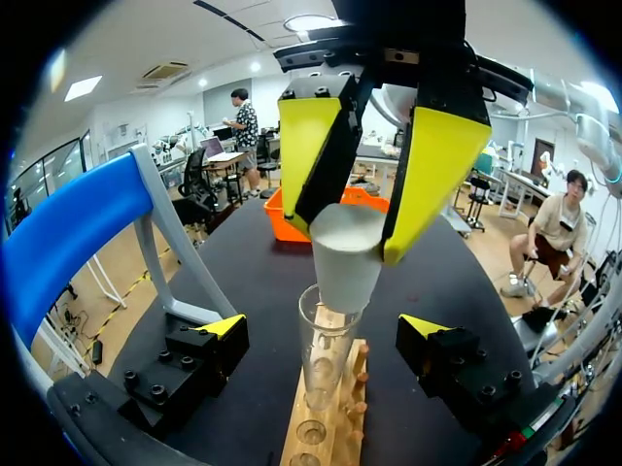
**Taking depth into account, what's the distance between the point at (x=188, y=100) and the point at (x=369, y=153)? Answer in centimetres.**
555 centimetres

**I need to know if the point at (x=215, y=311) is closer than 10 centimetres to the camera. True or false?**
false

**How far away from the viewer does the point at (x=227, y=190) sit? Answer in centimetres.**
238 centimetres

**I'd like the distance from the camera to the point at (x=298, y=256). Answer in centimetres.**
43 centimetres

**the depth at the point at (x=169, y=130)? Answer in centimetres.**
346 centimetres

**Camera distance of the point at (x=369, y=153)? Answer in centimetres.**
167 centimetres

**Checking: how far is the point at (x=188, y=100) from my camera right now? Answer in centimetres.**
375 centimetres

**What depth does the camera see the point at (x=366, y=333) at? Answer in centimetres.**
27 centimetres

